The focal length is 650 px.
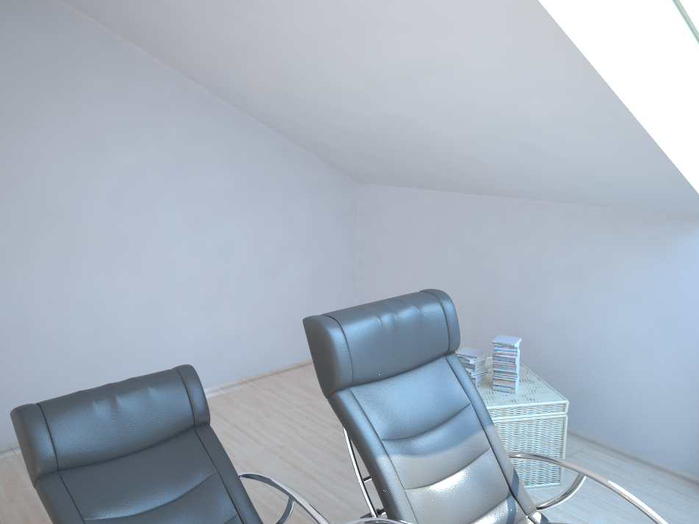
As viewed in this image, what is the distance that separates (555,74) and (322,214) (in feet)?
9.86

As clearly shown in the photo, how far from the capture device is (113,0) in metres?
3.59

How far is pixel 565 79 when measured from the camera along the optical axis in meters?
2.63

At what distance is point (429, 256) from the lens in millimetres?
5064

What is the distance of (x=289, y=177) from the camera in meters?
5.14

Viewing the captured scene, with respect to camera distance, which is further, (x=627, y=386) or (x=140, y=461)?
(x=627, y=386)

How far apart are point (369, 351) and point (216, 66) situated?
2285 millimetres

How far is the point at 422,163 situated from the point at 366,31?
1.63 meters

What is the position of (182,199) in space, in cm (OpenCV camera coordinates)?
(-117, -44, 459)

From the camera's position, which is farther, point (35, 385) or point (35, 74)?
point (35, 385)

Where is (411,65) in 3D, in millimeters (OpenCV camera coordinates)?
(282, -903, 3015)

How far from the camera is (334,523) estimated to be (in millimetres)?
3330

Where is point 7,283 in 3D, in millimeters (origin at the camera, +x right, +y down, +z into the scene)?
(-2077, 130, 3937)

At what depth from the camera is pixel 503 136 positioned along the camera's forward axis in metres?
3.43

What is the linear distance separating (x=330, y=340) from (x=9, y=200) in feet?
8.13

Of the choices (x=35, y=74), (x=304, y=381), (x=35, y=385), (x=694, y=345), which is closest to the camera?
(x=694, y=345)

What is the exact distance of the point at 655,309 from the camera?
3752 mm

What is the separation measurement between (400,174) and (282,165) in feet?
3.08

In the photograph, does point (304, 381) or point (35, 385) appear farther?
point (304, 381)

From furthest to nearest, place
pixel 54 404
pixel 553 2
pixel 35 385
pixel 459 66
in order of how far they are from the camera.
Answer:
pixel 35 385, pixel 459 66, pixel 54 404, pixel 553 2

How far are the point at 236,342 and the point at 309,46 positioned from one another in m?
2.59

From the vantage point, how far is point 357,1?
2.63 metres

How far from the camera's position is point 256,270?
16.7 ft
